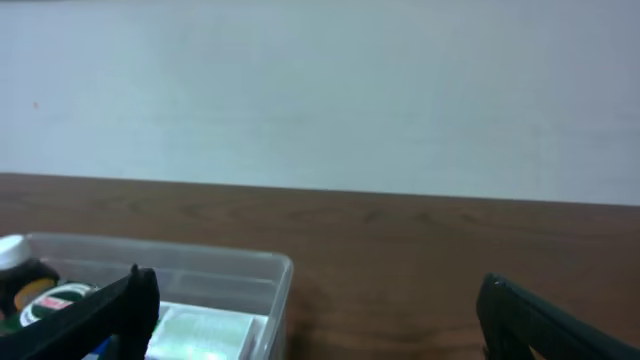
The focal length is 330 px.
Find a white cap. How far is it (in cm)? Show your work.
Pixel: (16, 246)
Edge pixels: (15, 234), (15, 266)
Span in pixels = 266 - 234 = 32 px
True span ≈ 3.2 cm
Distance from the camera = focal length × true span / span in pixels = 330 × 3.2 / 32 = 33.0 cm
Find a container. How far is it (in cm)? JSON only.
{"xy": [227, 279], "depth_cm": 33.7}
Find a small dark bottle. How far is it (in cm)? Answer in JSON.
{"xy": [27, 276], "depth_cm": 32.9}
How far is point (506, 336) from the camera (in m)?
0.082
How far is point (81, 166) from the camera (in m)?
0.710
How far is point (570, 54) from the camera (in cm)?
49.6
